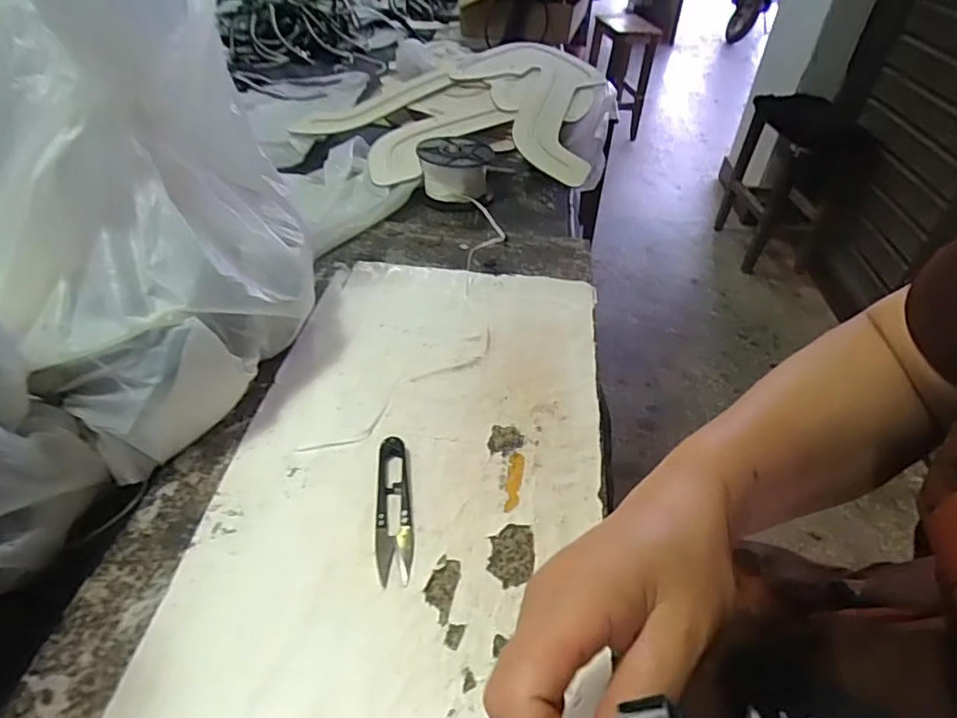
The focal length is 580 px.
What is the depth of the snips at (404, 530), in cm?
37.0
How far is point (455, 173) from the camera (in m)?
0.697
